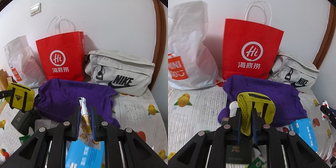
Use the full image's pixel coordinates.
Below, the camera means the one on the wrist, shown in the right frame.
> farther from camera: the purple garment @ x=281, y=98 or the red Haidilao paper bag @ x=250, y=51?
The more distant is the purple garment.
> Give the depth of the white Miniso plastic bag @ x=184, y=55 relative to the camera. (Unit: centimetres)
Approximately 16.8cm.
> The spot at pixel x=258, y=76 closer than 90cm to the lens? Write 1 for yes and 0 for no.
1
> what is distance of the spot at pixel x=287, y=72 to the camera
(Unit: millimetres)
Depth: 399mm.
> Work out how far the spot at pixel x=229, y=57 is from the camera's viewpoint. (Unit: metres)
0.310m, roughly.
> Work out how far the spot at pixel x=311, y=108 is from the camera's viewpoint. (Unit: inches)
Approximately 15.3in.
